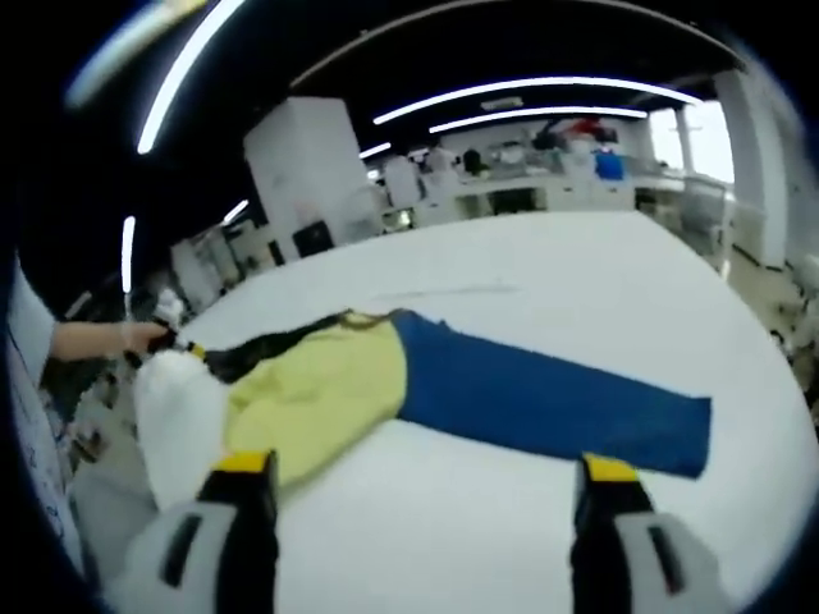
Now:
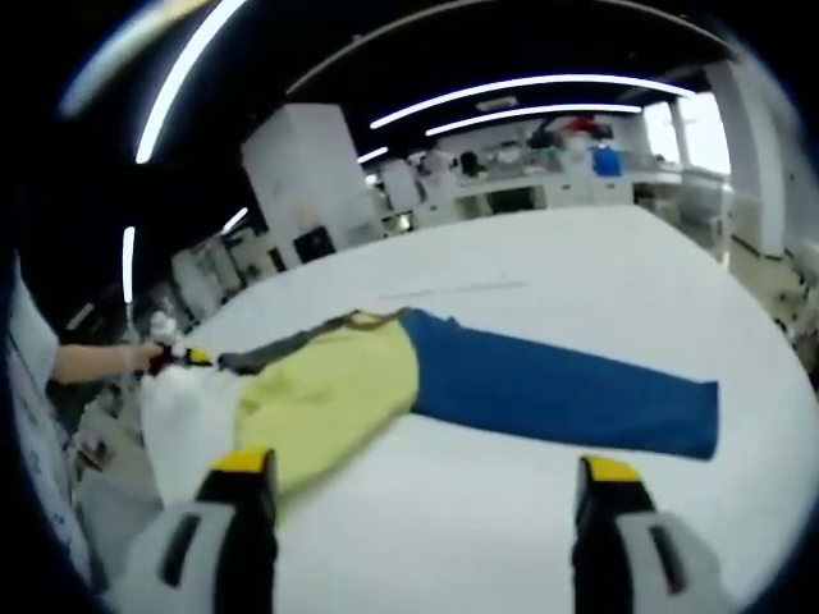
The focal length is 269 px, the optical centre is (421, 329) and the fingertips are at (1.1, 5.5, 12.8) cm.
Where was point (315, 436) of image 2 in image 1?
[303, 436]
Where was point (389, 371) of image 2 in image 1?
[379, 374]
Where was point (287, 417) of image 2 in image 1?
[277, 416]
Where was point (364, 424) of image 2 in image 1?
[351, 426]
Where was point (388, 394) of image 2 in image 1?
[376, 397]
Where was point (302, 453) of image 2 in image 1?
[292, 453]
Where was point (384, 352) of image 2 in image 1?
[375, 354]
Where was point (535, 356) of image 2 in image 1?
[525, 364]
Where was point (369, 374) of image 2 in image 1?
[359, 375]
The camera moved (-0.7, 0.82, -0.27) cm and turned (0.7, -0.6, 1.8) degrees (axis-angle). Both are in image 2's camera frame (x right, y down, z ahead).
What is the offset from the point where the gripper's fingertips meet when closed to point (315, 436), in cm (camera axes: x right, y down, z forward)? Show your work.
In image 1: (303, 436)
Lens distortion: too large to triangulate
Depth ≈ 24.6 cm
Right of the camera ≈ -10.9 cm
Down from the camera ≈ 11.0 cm
From the fingertips = (right, down, depth) - fingertips = (-10.9, 11.0, 24.6) - (1.1, 5.5, 12.8) = (-12.0, 5.5, 11.8) cm
Between the fingers? no
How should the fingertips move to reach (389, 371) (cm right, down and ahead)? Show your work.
In image 1: (379, 374)
Lens distortion: small
Without the rotation = (379, 374) rotated by (-0.7, 0.6, -1.8) degrees = (383, 379)
Shift in y = 379 - 371 = 8 px, too small to triangulate
Depth ≈ 32.4 cm
Right of the camera = (x - centre x) · depth / focal length = (389 - 421) · 32.4 / 269 = -3.9 cm
Down from the camera = (y - centre y) · depth / focal length = (371 - 329) · 32.4 / 269 = 5.1 cm
From the fingertips = (right, down, depth) - fingertips = (-3.9, 5.1, 32.4) - (1.1, 5.5, 12.8) = (-5.0, -0.4, 19.6) cm
Between the fingers? no
